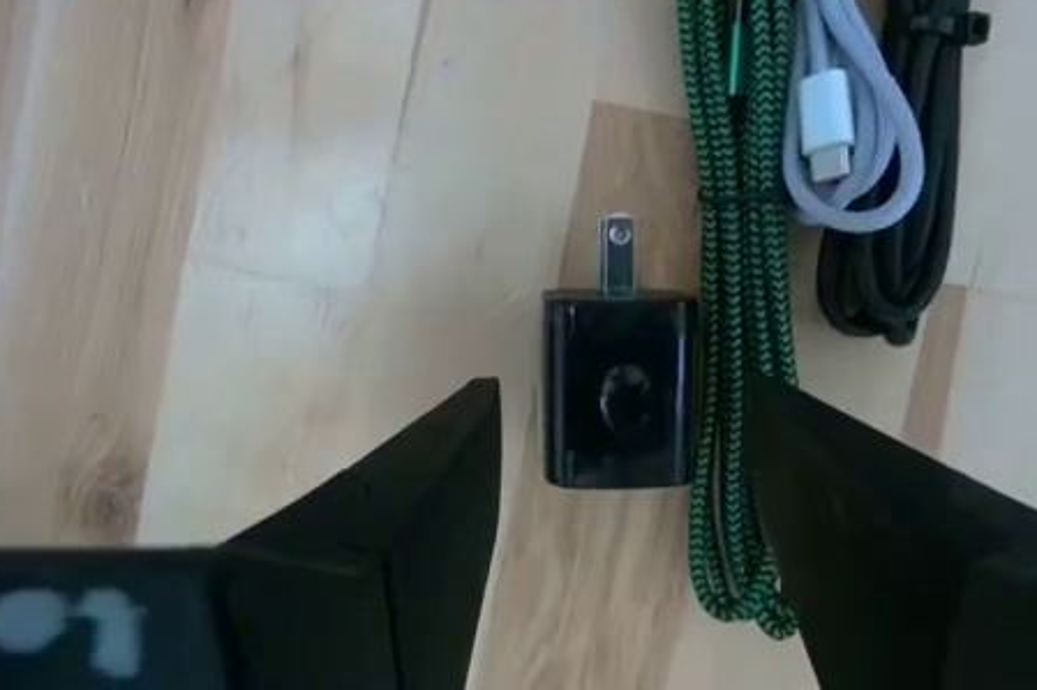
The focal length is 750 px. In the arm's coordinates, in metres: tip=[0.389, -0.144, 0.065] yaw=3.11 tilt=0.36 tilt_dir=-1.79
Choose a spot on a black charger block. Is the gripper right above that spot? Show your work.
Black charger block: at (620, 388)
Going straight down, the gripper lands at: (602, 380)
Offset right in the image ≈ 0.003 m
Offset up in the image ≈ -0.002 m
Image right, in the arm's axes = (cos(yaw), sin(yaw)) = (cos(3.11), sin(3.11)) = (-1.000, 0.032)
Image up, in the arm's axes = (-sin(yaw), cos(yaw)) = (-0.032, -1.000)
Move = offset right · image right + offset up · image up = 0.003 · (-1.000, 0.032) + (-0.002) · (-0.032, -1.000) = (-0.003, 0.002) m
Target = tip + move = (0.389, -0.144) + (-0.003, 0.002) = (0.386, -0.142) m
Distance to move = √((-0.003)² + 0.002²) = 0.004 m
Lined up (within 0.02 m)? 0.004 < 0.02, so yes
